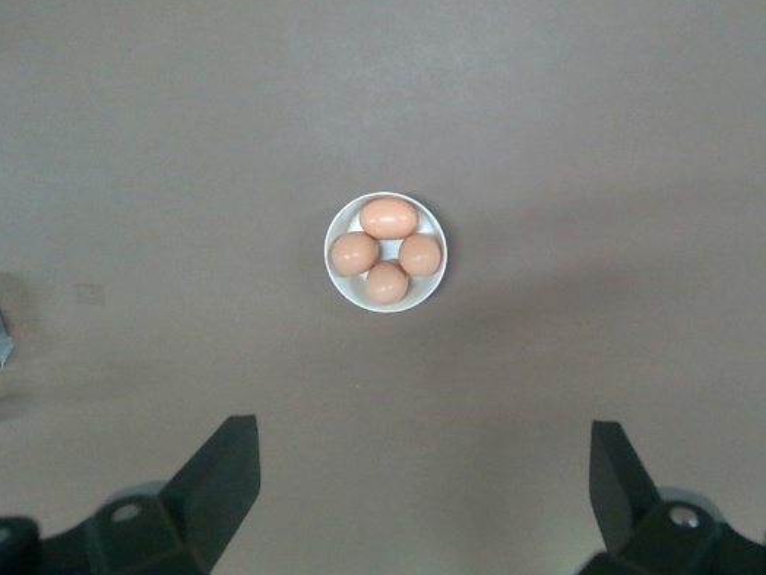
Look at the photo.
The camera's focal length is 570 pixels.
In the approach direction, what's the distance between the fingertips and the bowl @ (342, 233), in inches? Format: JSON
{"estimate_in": 16.2}
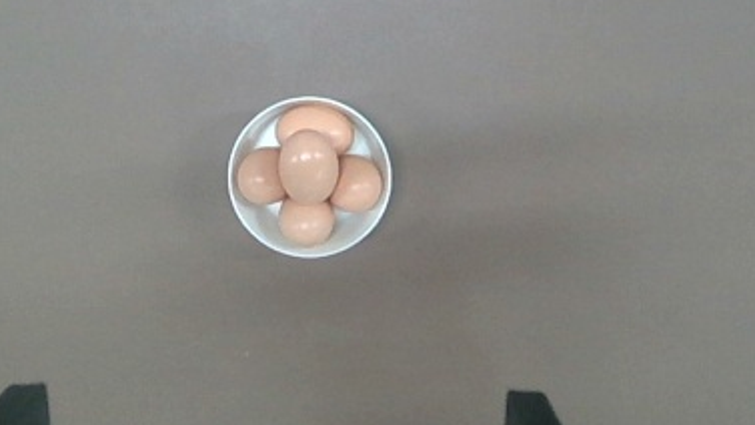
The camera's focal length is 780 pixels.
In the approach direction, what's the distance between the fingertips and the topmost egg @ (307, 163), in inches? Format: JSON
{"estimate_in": 15.2}
